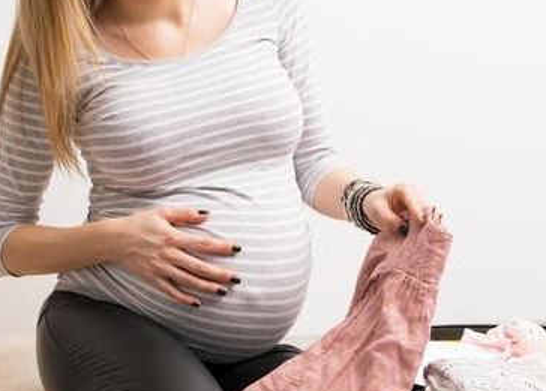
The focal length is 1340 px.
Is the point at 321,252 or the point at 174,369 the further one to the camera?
the point at 321,252

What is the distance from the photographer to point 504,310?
3.14m

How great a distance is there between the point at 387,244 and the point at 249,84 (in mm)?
329

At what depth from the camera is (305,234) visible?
83.9 inches

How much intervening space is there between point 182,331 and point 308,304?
3.51 feet

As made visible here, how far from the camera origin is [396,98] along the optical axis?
304cm

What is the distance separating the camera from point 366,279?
203 cm

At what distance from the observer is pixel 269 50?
84.8 inches

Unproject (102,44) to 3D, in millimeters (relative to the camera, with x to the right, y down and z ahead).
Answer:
(-262, -234, 2081)

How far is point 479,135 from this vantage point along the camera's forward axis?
3.08 metres

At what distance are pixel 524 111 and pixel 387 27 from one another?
38 cm

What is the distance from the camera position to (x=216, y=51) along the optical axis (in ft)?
6.89

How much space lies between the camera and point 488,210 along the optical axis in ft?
10.2

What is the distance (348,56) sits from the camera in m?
3.01

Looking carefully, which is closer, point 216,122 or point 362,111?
point 216,122

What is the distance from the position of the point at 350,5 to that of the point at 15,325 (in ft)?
3.43

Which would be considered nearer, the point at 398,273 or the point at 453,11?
the point at 398,273

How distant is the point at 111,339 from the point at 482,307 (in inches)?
52.5

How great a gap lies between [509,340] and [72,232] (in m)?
0.73

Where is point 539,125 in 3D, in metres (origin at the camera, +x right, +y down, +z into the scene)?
(0.62, -0.16, 3.09)

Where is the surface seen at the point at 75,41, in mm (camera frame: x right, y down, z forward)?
(-296, -232, 2031)
